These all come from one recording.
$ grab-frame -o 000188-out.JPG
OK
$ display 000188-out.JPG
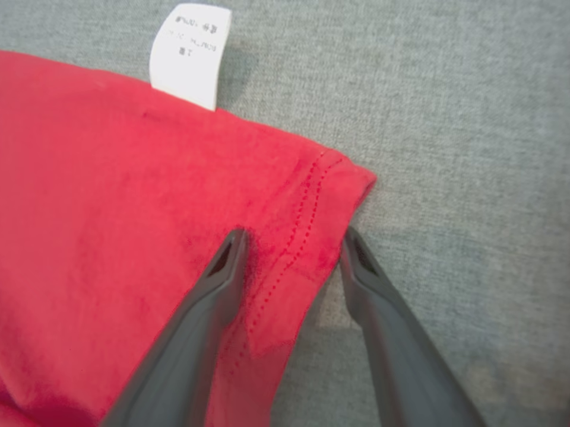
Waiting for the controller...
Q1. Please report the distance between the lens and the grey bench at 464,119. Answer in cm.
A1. In camera coordinates, the grey bench at 464,119 has a depth of 9.0 cm.

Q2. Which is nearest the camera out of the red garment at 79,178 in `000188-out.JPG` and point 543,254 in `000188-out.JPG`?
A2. Weighing the red garment at 79,178 in `000188-out.JPG` against point 543,254 in `000188-out.JPG` for camera distance, the nearer is point 543,254 in `000188-out.JPG`.

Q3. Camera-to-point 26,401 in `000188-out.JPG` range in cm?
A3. Along the camera's viewing axis, point 26,401 in `000188-out.JPG` is 10.5 cm out.

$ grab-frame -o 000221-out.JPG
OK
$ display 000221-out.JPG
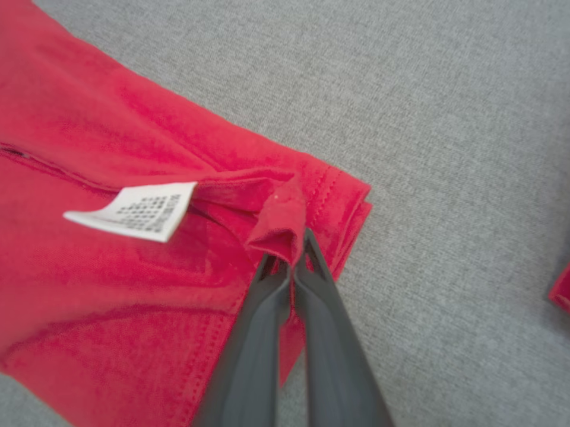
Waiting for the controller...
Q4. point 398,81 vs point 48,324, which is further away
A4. When point 398,81 and point 48,324 are compared by camera distance, the farther is point 398,81.

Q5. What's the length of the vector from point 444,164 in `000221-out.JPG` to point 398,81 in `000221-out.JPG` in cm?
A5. A straight line from point 444,164 in `000221-out.JPG` to point 398,81 in `000221-out.JPG` would be 4.5 cm long.

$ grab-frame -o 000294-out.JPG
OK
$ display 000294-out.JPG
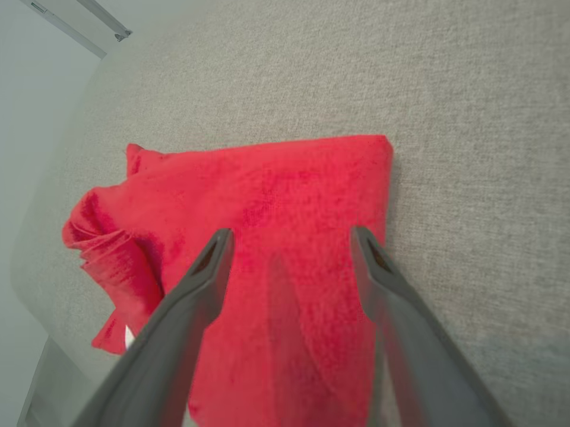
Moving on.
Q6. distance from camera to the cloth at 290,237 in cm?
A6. The image puts the cloth at 290,237 at a depth of 12.9 cm.

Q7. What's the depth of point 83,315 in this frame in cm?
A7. Seen from the camera, point 83,315 lies at a depth of 28.1 cm.

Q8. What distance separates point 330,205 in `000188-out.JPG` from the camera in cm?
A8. Point 330,205 in `000188-out.JPG` has a depth from the camera of 9.4 cm.

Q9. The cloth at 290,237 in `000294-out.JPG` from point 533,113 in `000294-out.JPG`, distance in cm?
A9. distance from the cloth at 290,237 in `000294-out.JPG` to point 533,113 in `000294-out.JPG` is roughly 11.2 cm

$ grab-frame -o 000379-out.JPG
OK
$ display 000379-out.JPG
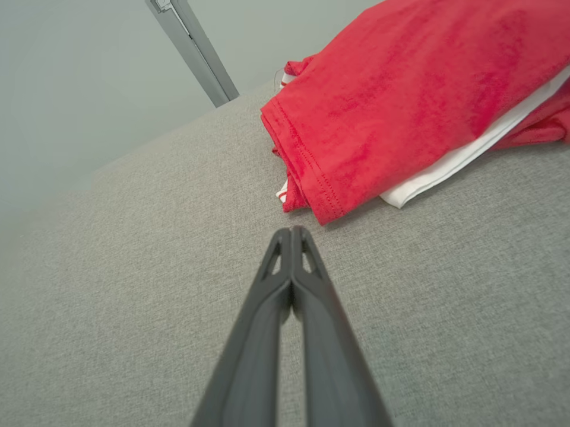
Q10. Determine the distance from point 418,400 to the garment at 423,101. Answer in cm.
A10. Measured in 3D, the distance from point 418,400 to the garment at 423,101 is 16.3 cm.

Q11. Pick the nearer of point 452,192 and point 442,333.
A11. Of point 452,192 and point 442,333, the shallower in depth is point 442,333.

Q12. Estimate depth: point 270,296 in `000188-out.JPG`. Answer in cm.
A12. From the lens, point 270,296 in `000188-out.JPG` is about 9.5 cm away.

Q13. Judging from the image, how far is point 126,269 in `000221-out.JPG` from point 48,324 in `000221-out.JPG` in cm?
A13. Measured in 3D, the distance from point 126,269 in `000221-out.JPG` to point 48,324 in `000221-out.JPG` is 3.3 cm.

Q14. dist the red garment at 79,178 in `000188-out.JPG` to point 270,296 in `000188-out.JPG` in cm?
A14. The estimated distance from point 270,296 in `000188-out.JPG` to the red garment at 79,178 in `000188-out.JPG` is 9.0 cm.

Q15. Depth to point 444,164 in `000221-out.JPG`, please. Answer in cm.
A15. The camera is separated from point 444,164 in `000221-out.JPG` by 12.5 cm.

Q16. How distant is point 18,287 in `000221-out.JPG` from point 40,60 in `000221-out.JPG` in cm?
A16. Straight-line distance, point 40,60 in `000221-out.JPG` to point 18,287 in `000221-out.JPG`: 9.6 cm.

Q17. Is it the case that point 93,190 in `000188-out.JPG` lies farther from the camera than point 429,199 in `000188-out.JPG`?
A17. yes

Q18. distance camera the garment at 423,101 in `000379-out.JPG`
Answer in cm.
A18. Seen from the camera, the garment at 423,101 in `000379-out.JPG` lies at a depth of 17.7 cm.

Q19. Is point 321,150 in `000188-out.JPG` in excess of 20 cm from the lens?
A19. no

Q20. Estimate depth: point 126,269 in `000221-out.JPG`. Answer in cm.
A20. The z-distance from the camera to point 126,269 in `000221-out.JPG` is 10.4 cm.

